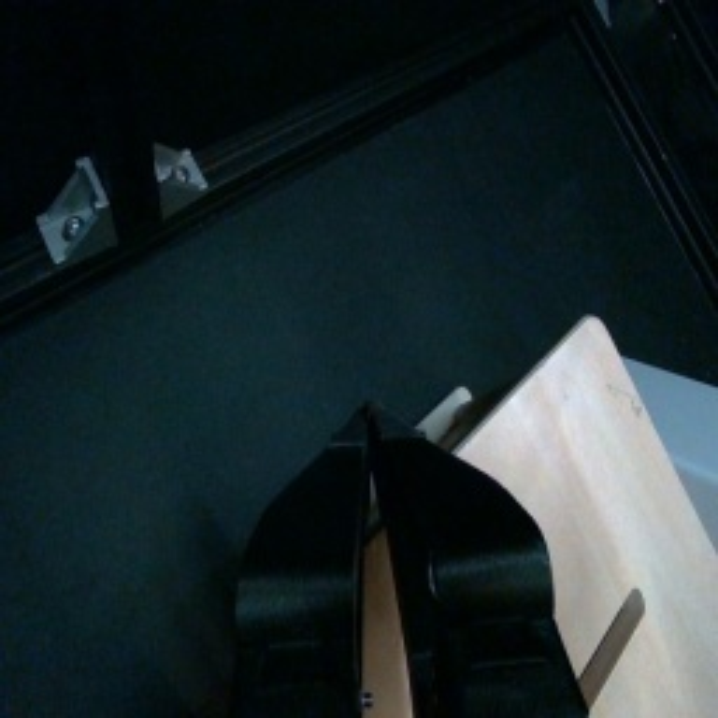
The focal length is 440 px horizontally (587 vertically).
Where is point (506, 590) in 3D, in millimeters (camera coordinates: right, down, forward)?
(24, 28, 71)

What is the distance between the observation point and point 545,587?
7.1 centimetres

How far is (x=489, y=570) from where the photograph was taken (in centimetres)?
7.1

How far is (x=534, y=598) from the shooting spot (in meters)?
0.071

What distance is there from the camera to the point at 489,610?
0.232 feet

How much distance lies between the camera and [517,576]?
0.071m

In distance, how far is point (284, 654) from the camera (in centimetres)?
6.9

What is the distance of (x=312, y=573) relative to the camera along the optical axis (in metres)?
0.071

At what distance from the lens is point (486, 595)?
7.1cm

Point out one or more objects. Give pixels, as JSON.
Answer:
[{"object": "pale wooden panel", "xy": [562, 534]}]

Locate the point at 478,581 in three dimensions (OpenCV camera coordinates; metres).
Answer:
(0.019, 0.027, 0.071)
